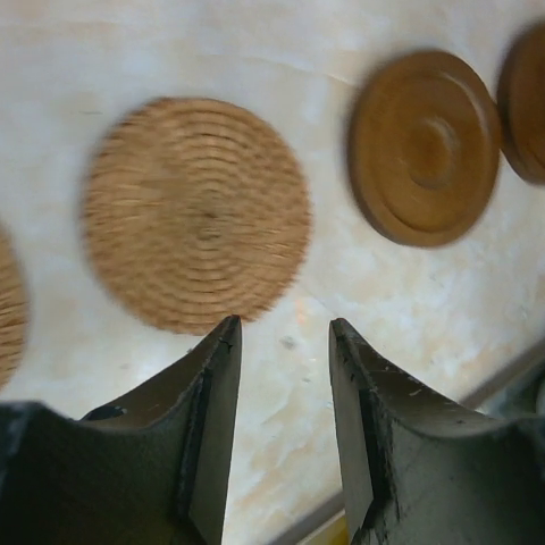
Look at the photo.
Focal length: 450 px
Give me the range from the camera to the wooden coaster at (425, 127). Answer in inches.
9.8 in
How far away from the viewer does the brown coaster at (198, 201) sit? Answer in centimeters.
19.9 cm
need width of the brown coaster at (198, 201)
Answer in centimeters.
10.5 cm
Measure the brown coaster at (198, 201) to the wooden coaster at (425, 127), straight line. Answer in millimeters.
138 mm
